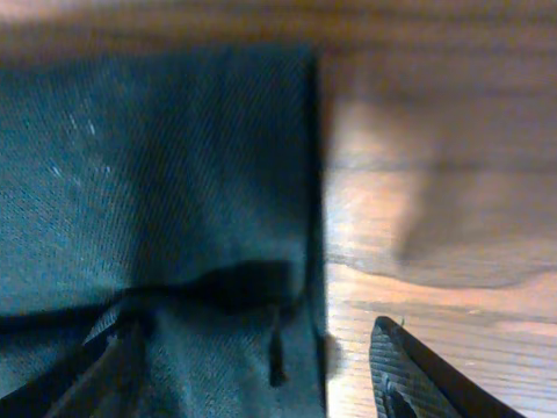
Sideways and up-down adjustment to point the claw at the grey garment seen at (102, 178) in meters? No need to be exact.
Left 0.04 m, up 0.04 m
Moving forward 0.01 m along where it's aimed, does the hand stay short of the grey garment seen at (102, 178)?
Yes
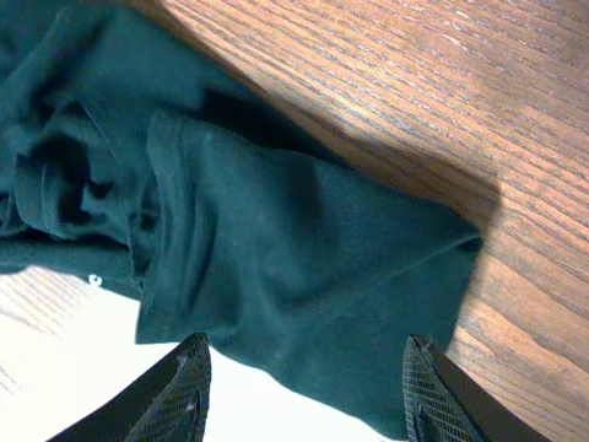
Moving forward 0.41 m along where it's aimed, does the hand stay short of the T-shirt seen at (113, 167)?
No
